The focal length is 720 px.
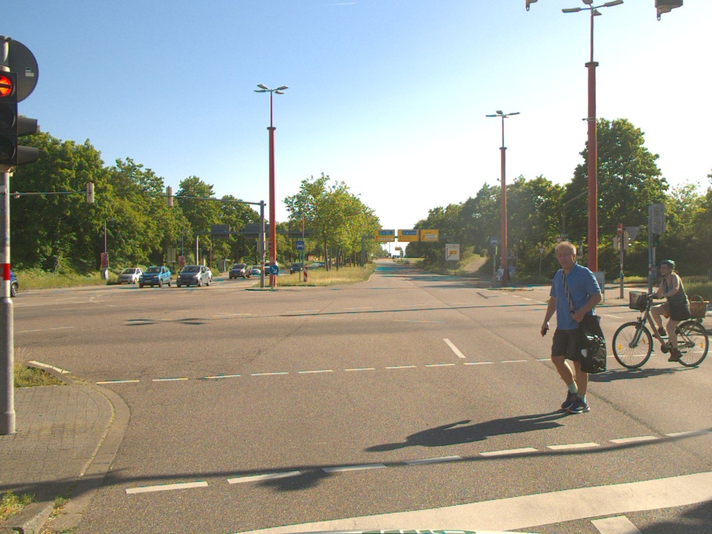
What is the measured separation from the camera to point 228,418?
7439 mm

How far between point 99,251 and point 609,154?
53.5 m

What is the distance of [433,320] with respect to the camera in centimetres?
2018

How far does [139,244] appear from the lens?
80.8 m

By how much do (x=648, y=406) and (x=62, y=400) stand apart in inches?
267

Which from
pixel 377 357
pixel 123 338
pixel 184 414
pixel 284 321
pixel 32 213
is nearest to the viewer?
pixel 184 414

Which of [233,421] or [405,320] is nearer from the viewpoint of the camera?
[233,421]

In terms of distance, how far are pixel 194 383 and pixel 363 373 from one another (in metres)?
2.44

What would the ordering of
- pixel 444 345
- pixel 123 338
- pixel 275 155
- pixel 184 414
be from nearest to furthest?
pixel 184 414 → pixel 444 345 → pixel 123 338 → pixel 275 155

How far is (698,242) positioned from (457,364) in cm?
6348

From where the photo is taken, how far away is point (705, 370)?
36.1 ft

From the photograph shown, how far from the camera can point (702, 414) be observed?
7.54 m

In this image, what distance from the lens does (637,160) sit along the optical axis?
204 feet

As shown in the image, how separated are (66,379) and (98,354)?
2.91 metres

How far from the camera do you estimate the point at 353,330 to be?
17186mm

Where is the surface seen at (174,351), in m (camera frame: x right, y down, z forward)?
(-3.25, 1.45, 13.02)

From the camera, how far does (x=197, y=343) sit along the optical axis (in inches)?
560

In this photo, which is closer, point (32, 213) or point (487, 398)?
point (487, 398)

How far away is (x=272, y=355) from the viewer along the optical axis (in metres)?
12.5

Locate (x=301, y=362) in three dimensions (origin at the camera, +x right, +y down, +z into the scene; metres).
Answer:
(-0.87, 1.47, 11.63)

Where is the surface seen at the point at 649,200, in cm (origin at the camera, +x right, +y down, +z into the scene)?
(2542, -551, 6148)

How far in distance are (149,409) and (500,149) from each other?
49551 mm

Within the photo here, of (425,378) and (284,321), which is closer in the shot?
(425,378)
